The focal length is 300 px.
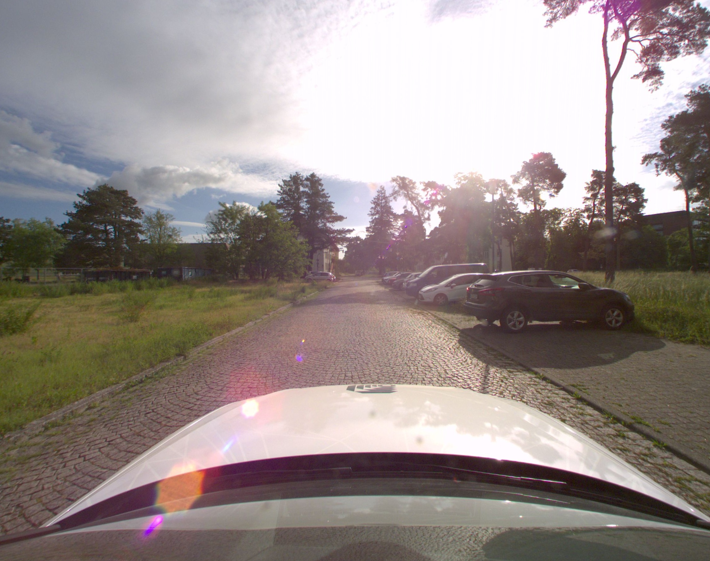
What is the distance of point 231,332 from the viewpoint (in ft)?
26.0

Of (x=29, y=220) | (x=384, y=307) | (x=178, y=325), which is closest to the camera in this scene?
(x=178, y=325)

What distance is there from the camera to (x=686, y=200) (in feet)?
116

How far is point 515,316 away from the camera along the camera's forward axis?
24.8ft

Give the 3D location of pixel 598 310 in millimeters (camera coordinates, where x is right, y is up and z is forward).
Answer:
(6332, -762, 7542)

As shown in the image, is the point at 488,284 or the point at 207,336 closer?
the point at 207,336

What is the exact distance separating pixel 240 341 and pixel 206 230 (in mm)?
34903

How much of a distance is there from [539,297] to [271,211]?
120 ft

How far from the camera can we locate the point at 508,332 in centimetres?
762

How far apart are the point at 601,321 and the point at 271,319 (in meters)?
9.88

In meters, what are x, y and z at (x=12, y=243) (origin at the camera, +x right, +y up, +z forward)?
(-70.06, 7.51, 64.41)

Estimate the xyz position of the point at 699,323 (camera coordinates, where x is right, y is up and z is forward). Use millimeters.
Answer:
(7707, -956, 6403)

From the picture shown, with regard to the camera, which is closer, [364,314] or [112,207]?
[364,314]

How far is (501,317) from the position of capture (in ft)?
24.7

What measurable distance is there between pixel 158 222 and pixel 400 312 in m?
65.0

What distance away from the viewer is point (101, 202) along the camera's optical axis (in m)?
58.5

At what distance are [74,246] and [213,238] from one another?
122 feet

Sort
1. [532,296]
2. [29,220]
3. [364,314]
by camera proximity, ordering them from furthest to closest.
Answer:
[29,220] → [364,314] → [532,296]

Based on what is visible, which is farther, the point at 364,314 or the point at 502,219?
the point at 502,219

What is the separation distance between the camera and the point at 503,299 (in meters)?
7.52

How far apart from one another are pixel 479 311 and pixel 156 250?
74.3 metres

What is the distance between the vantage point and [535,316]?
7499 millimetres

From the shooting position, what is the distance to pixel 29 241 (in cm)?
6161
